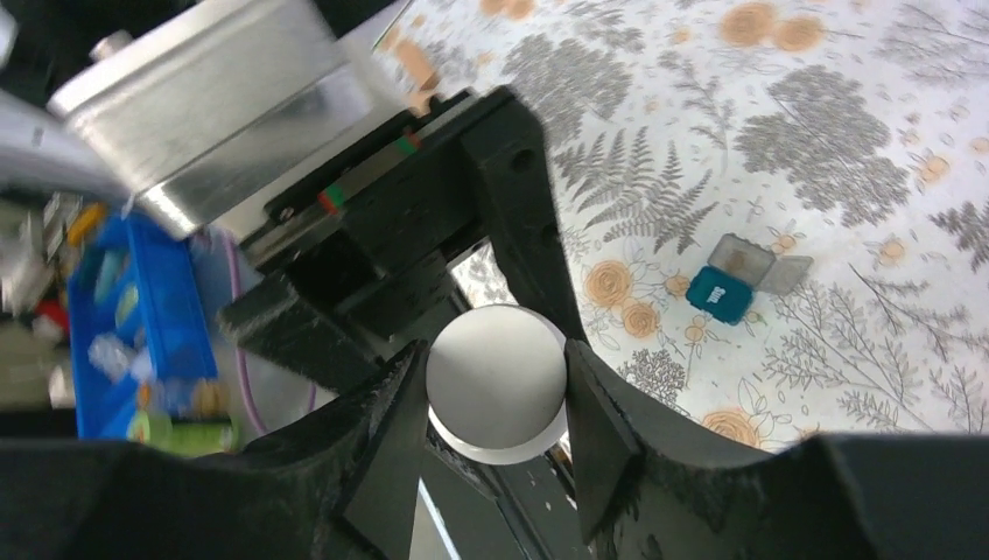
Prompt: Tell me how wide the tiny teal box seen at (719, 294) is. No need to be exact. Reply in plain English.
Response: Width-wise, the tiny teal box seen at (719, 294) comes in at 42 millimetres.

